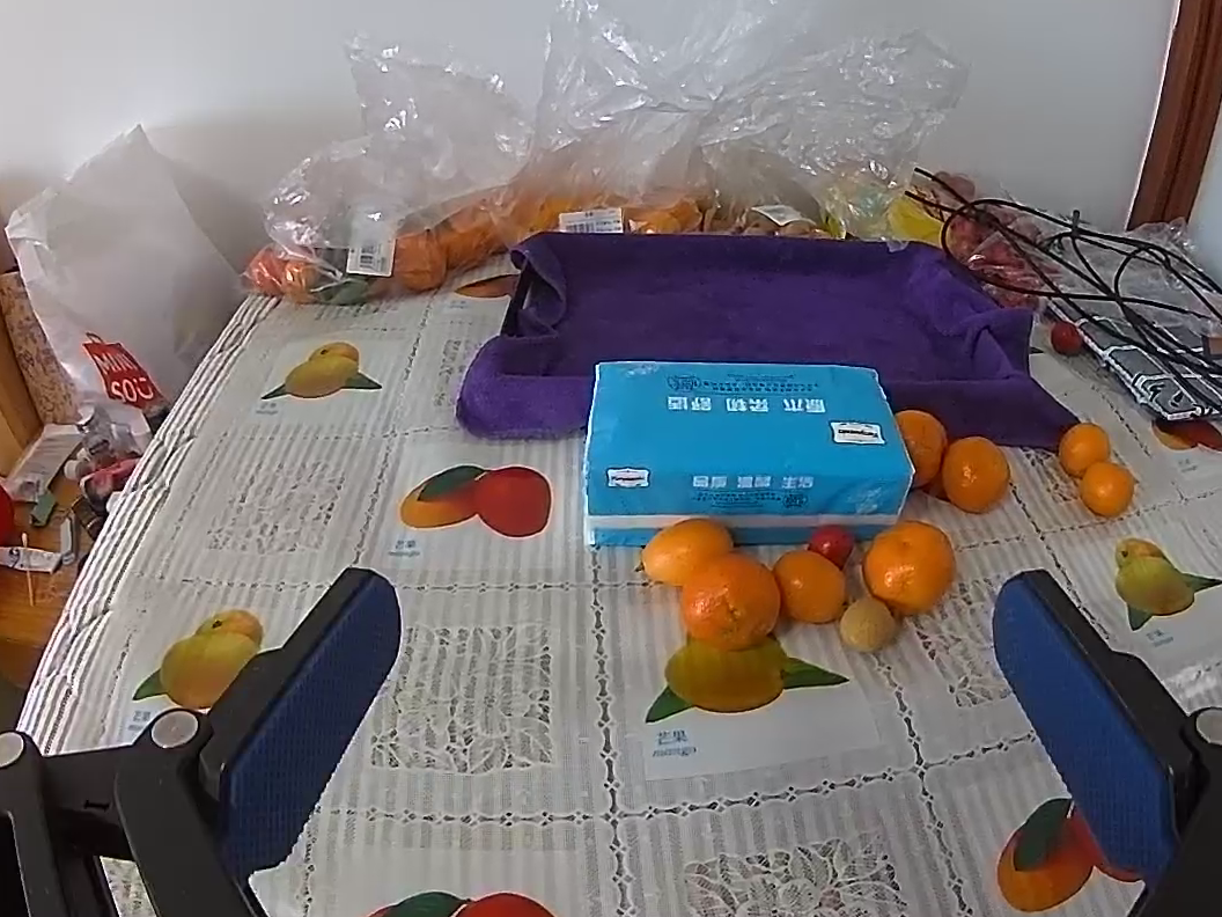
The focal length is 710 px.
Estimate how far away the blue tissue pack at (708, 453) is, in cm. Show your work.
Real size: about 15.3 cm
Edges: (584, 453), (906, 453)
Size in pixels = 906 - 584 = 322 px
Distance = focal length * real size / size in pixels = 710 * 15.3 / 322 = 33.7 cm
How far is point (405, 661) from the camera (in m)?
0.280
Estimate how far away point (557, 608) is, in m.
0.314
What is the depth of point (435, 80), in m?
0.441
